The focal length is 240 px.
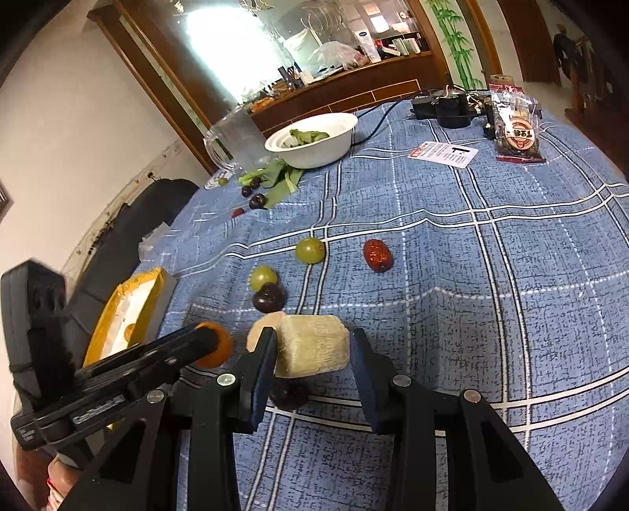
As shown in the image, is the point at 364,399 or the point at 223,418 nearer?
the point at 223,418

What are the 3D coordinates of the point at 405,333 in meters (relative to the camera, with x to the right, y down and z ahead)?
(0.060, 0.040, 0.142)

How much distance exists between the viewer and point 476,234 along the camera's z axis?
157 millimetres

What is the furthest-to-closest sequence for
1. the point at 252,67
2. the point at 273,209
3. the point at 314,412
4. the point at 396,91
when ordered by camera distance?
the point at 252,67 > the point at 396,91 > the point at 273,209 > the point at 314,412

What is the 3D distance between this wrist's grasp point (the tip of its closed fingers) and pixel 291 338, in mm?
19

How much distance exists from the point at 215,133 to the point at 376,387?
51.1 cm

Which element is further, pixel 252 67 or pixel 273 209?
pixel 252 67

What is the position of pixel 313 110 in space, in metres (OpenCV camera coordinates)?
(0.012, -0.712, 0.899)

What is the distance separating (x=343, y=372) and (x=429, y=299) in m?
0.07

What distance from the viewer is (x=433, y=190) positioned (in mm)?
210

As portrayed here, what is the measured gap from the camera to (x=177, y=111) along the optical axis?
1.13m

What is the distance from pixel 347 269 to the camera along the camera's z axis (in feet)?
0.66

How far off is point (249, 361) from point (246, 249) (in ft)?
0.68

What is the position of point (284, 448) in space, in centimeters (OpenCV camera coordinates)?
(-1.7, 11.4, 12.4)

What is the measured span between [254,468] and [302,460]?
0.04 m

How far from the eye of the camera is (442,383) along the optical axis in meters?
0.11

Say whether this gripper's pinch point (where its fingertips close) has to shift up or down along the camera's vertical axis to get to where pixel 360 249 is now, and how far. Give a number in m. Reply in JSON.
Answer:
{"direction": "up", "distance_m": 0.056}

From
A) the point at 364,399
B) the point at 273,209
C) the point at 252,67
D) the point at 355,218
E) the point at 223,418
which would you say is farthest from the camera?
the point at 252,67

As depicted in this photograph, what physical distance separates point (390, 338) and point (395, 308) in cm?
2.2

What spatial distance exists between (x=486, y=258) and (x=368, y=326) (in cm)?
10.1

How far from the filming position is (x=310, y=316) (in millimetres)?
130

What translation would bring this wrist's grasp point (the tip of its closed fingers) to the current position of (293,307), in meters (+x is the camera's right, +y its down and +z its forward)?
(-0.016, -0.006, 0.071)

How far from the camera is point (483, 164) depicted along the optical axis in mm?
197

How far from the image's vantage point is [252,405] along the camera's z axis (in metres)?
0.07

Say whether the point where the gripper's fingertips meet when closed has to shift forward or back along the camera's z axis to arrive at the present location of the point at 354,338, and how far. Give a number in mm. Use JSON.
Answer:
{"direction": "back", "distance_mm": 21}

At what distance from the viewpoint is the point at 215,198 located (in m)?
0.51
